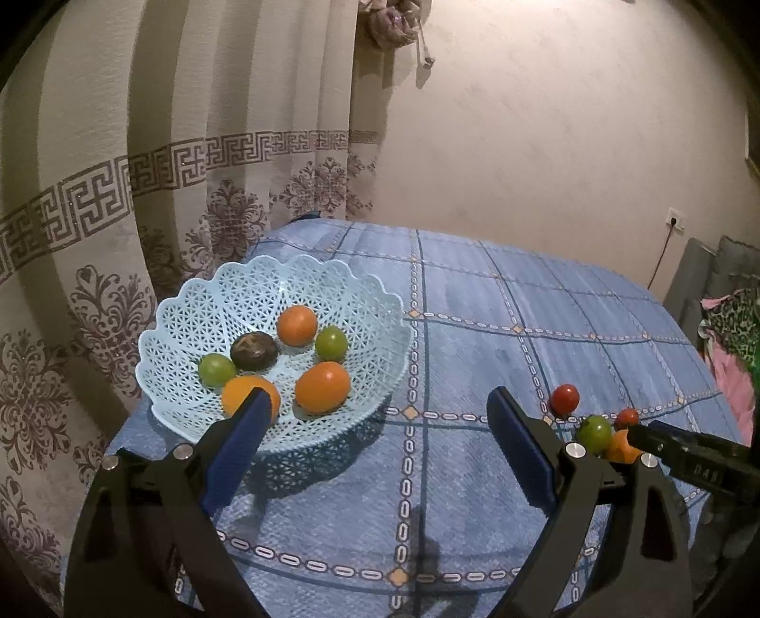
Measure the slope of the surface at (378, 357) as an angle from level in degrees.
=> 47°
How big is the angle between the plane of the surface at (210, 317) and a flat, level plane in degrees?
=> 47°
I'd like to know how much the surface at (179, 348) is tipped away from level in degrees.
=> 48°
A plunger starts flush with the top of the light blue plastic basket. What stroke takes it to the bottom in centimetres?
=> 5.2 cm
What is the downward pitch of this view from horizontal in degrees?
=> 36°
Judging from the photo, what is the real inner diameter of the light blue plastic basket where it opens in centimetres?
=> 20.7 cm
